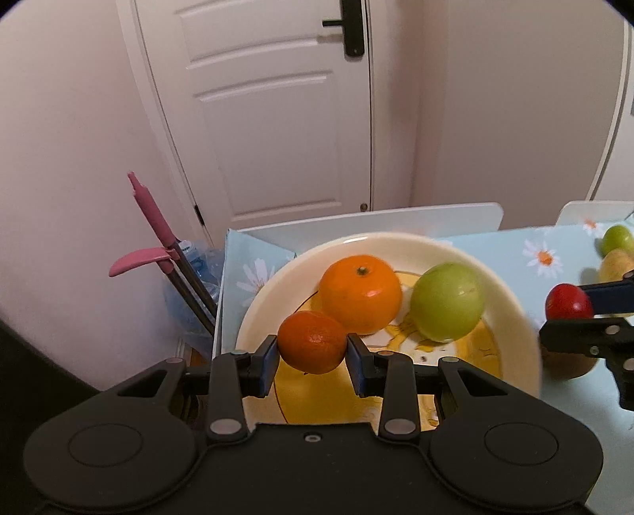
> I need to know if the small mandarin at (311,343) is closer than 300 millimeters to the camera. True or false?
True.
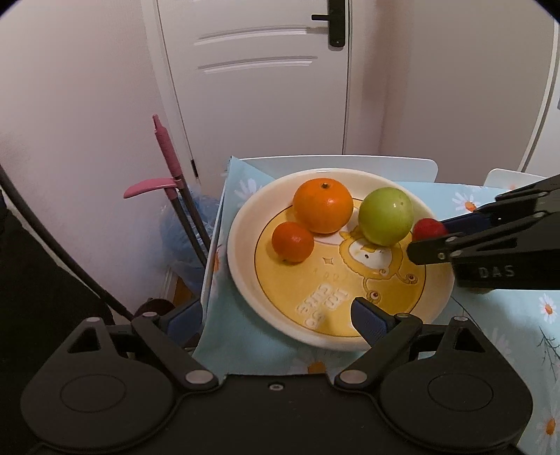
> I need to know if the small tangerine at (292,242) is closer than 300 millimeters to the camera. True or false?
True.
